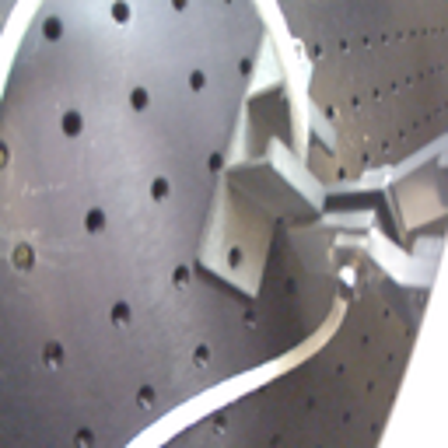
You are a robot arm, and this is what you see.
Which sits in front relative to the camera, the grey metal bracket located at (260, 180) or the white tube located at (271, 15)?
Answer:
white tube
